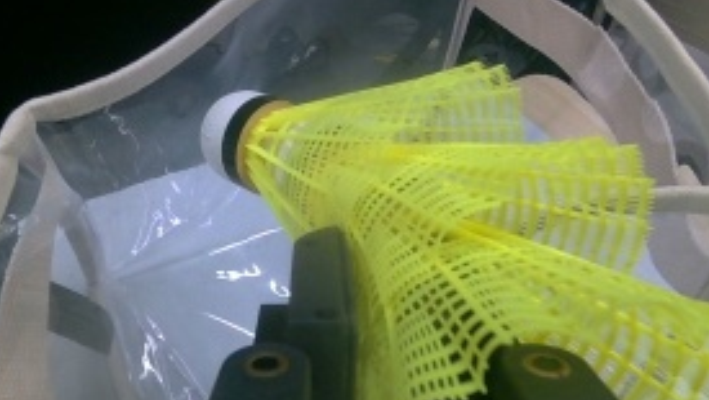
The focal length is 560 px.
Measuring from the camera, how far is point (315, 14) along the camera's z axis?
26.5 cm

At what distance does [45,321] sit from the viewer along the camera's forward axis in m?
0.20

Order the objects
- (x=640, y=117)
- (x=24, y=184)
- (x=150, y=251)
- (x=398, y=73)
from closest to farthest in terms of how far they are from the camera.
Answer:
(x=24, y=184)
(x=640, y=117)
(x=398, y=73)
(x=150, y=251)

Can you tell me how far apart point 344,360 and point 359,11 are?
0.24 m

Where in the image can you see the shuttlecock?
(498, 212)

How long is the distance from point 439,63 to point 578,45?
0.344 ft

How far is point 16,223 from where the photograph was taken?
0.18 metres

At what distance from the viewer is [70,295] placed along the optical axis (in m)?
0.24

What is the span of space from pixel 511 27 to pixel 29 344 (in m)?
0.26

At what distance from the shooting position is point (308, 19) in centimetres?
26.3

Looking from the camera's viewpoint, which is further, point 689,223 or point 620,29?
point 620,29

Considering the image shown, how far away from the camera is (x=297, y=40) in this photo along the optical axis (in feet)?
0.88

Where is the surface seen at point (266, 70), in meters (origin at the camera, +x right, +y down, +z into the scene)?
(-0.043, -0.062, 0.274)

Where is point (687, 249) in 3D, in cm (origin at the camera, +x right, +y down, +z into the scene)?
(10.7, 1.6, 18.6)

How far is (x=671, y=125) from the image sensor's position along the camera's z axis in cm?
20.0

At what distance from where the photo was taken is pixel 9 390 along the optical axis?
0.17m

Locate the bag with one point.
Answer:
[163, 251]

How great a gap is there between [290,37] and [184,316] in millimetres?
178

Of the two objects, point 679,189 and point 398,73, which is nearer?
point 679,189
